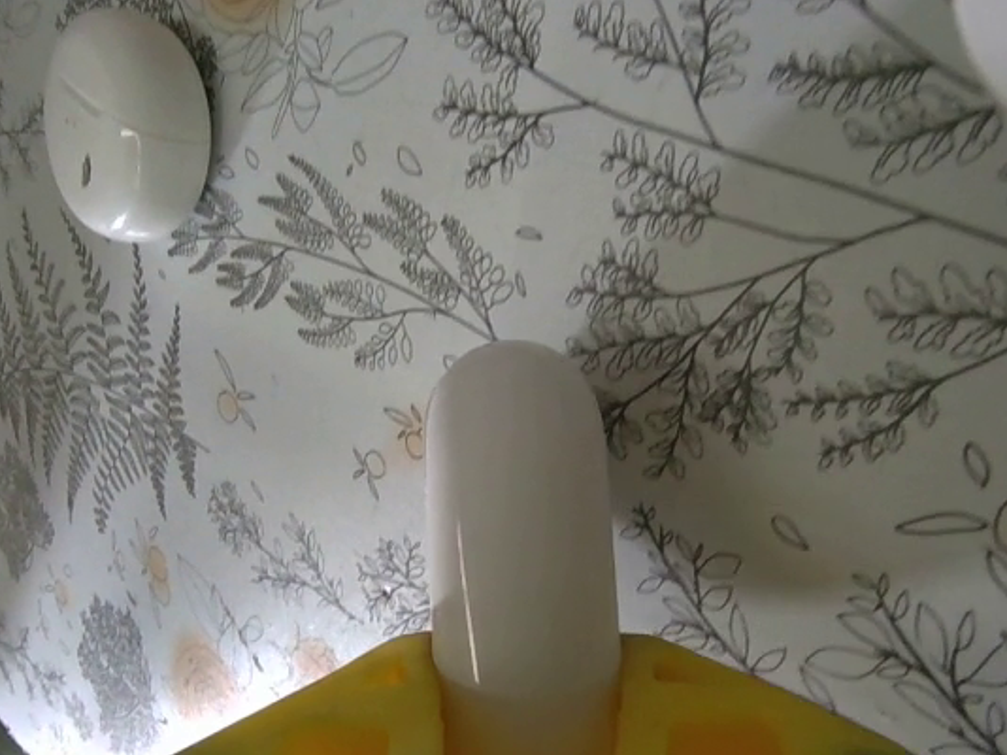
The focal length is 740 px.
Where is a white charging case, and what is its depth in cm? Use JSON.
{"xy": [125, 99], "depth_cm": 14.9}
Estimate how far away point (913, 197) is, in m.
0.08
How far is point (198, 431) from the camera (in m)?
0.19
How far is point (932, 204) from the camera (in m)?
0.08
